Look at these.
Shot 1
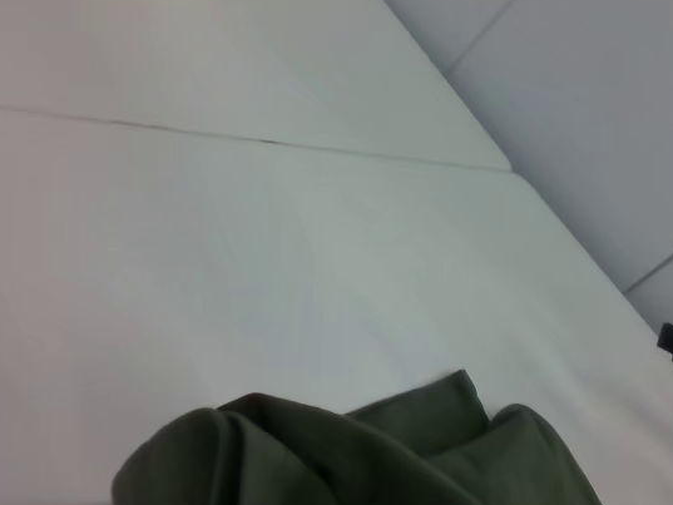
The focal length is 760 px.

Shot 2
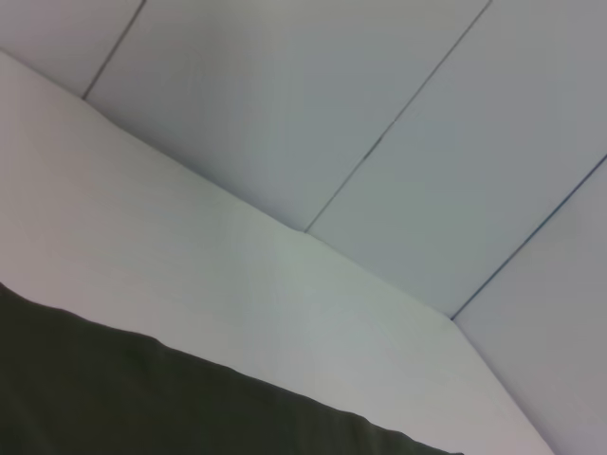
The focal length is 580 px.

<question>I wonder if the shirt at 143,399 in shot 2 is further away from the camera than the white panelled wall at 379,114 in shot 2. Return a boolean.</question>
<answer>False</answer>
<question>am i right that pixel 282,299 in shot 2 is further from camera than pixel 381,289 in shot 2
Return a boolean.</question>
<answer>False</answer>
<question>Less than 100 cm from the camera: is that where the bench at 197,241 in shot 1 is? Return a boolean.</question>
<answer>True</answer>
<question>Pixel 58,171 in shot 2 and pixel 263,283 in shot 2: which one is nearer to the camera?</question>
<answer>Pixel 58,171 in shot 2.</answer>
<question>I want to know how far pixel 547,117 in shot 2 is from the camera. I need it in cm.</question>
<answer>93 cm.</answer>
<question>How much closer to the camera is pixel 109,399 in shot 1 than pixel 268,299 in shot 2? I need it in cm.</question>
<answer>29 cm.</answer>
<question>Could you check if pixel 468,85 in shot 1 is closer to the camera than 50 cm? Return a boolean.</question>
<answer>False</answer>
